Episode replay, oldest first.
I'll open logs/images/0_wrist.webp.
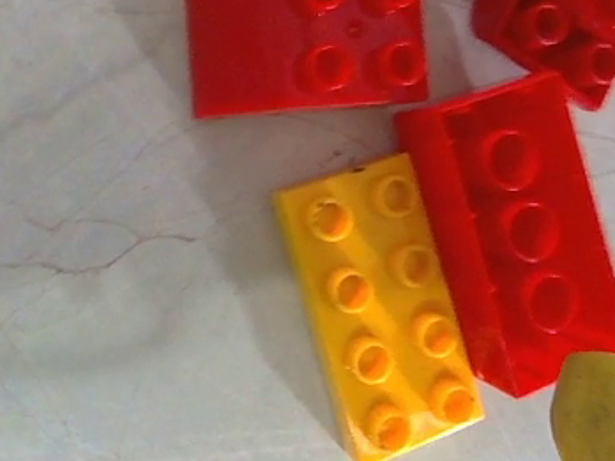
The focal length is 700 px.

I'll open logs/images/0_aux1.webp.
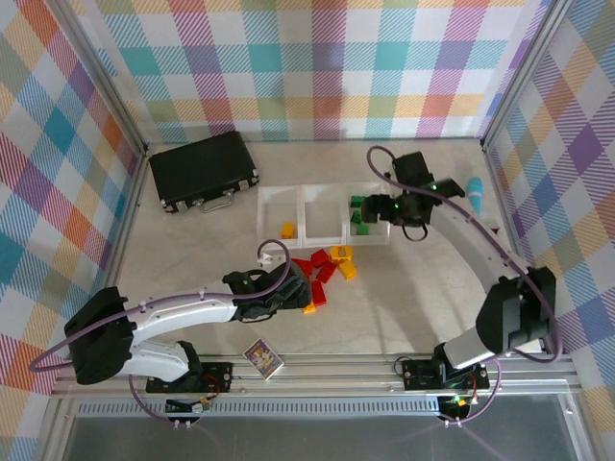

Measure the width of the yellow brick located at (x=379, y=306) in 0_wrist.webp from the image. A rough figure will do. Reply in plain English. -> Side to side, the width of the yellow brick located at (x=379, y=306) in 0_wrist.webp is about 3 cm.
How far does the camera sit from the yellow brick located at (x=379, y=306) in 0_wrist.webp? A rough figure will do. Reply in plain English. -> Measured from the camera, the yellow brick located at (x=379, y=306) in 0_wrist.webp is 15 cm away.
